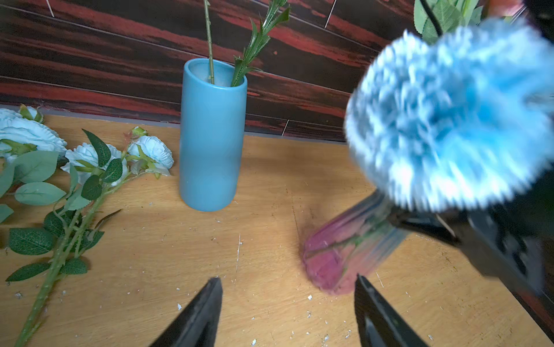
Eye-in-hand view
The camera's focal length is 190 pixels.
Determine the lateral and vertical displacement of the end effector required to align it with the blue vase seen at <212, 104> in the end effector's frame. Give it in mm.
82 millimetres to the left and 56 millimetres up
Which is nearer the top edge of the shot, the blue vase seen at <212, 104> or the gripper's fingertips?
the blue vase seen at <212, 104>
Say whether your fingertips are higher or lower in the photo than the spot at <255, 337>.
higher
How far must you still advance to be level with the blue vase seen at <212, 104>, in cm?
17.2 centimetres
